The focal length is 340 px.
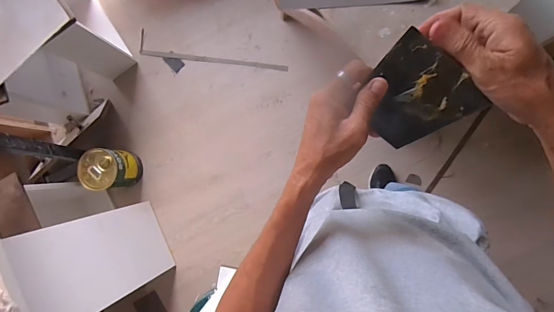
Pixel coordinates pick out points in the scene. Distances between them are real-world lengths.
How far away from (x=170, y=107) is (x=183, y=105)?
2.59 inches

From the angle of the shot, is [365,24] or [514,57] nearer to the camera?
[514,57]

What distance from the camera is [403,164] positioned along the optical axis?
1.370 meters

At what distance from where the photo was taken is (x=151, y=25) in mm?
1581

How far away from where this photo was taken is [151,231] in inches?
56.39

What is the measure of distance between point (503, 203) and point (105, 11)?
6.467 feet

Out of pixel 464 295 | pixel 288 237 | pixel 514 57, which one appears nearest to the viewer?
pixel 464 295

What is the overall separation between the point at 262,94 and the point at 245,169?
13.44 inches

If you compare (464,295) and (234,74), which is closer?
(464,295)

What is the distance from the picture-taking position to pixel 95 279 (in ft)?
3.598

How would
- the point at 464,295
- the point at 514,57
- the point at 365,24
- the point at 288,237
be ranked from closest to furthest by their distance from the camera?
the point at 464,295 < the point at 514,57 < the point at 288,237 < the point at 365,24

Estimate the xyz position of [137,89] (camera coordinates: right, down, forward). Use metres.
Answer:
(-0.651, -0.310, 1.568)

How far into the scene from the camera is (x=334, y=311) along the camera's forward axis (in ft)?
0.865

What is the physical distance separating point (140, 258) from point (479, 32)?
131.5cm

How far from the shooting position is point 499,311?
0.215 meters

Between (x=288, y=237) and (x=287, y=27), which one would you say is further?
(x=287, y=27)

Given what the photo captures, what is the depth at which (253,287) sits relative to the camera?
14.55 inches

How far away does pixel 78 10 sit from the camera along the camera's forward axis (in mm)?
1553

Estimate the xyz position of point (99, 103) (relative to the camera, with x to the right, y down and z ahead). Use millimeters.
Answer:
(-837, -248, 1592)

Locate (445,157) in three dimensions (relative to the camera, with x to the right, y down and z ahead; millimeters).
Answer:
(692, 5, 1381)

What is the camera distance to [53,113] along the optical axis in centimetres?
161.4

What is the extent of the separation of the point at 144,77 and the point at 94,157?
44.6 centimetres

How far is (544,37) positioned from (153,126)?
146.8 centimetres
